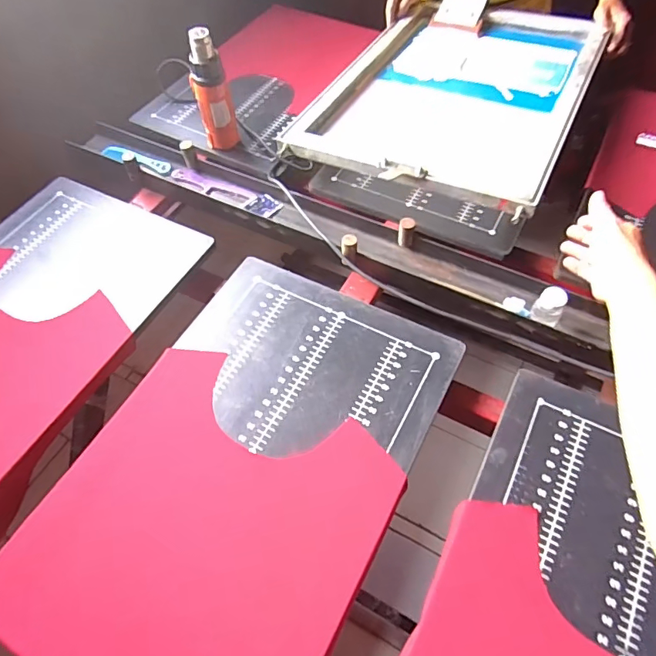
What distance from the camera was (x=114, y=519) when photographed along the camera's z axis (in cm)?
60.1

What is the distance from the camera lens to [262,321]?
2.447 ft

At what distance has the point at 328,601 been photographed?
53.0 cm

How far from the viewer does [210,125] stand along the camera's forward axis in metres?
0.959

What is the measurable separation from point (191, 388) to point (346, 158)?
48.3 cm

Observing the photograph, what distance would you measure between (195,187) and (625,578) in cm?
91.9

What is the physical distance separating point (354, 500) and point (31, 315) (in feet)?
2.076

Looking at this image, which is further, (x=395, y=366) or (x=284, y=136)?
(x=284, y=136)

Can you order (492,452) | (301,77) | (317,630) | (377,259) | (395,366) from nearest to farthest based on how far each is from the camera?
(317,630), (492,452), (395,366), (377,259), (301,77)

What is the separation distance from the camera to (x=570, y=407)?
2.127ft

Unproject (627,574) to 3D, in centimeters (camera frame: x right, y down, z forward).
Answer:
(34.5, 28.4, 52.5)

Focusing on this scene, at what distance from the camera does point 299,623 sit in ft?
1.738

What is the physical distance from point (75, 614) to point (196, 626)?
14.0 cm

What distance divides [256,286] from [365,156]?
1.024 feet

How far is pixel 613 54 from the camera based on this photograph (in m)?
1.026

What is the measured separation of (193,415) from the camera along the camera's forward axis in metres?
0.663

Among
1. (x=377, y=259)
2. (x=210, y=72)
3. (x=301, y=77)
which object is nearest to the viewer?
(x=377, y=259)

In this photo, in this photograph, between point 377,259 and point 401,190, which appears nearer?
point 377,259

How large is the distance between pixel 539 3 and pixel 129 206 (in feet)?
3.955

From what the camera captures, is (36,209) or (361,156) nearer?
(361,156)

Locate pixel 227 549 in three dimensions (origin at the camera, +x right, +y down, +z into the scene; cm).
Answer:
(-12.7, 28.1, 59.1)

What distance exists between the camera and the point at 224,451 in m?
0.639

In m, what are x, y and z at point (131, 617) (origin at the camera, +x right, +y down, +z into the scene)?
(-0.233, 0.343, 0.552)
